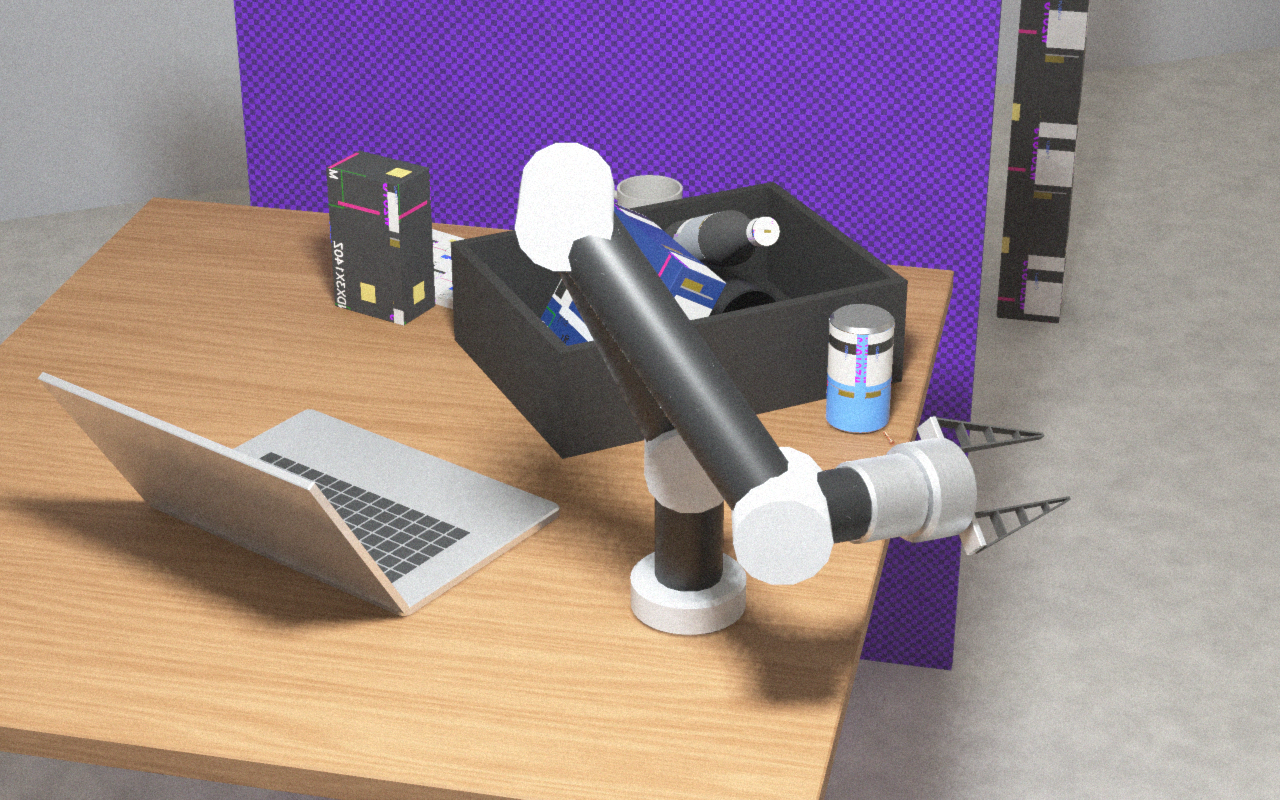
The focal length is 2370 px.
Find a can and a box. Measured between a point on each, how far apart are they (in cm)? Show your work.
Can: at (859, 368), depth ≈ 241.0 cm
Box: at (381, 237), depth ≈ 263.9 cm
Offset across the image ≈ 53.3 cm
Depth offset = 263.9 - 241.0 = 22.9 cm
Distance = sqrt(offset across the image^2 + depth offset^2) = sqrt(53.3^2 + 22.9^2) = 58.0 cm
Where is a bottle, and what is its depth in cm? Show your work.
Pixel: (724, 237)
Edge pixels: (718, 212), (730, 265)
Span in pixels = sqrt((730 - 718)^2 + (265 - 212)^2) = 54 px
Real span ≈ 5.8 cm
Distance from the camera = focal length * real span / span in pixels = 2370 * 5.8 / 54 = 254.6 cm
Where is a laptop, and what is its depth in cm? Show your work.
Pixel: (292, 521)
Edge pixels: (51, 394), (487, 563)
Span in pixels = sqrt((487 - 51)^2 + (563 - 394)^2) = 468 px
Real span ≈ 43.0 cm
Distance from the camera = focal length * real span / span in pixels = 2370 * 43.0 / 468 = 217.8 cm
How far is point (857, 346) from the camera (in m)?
2.399
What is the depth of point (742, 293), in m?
2.560
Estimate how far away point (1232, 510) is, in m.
3.880
